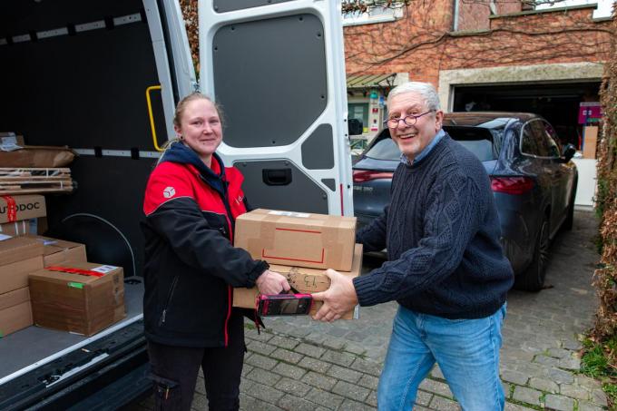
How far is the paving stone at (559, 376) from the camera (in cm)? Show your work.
Edge pixels: (548, 373), (574, 379)
Physical size ≈ 18.3 cm
Apparent size = √((574 − 548)² + (379 − 373)²) = 27 px
Focal length ≈ 440 px
Distance from the camera = focal length × physical size / apparent size = 440 × 18.3 / 27 = 298.2 cm
